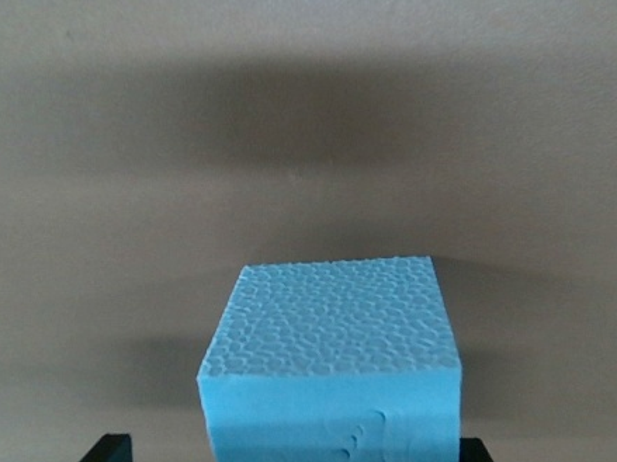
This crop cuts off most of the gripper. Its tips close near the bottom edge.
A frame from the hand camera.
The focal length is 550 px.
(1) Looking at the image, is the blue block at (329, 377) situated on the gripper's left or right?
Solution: right
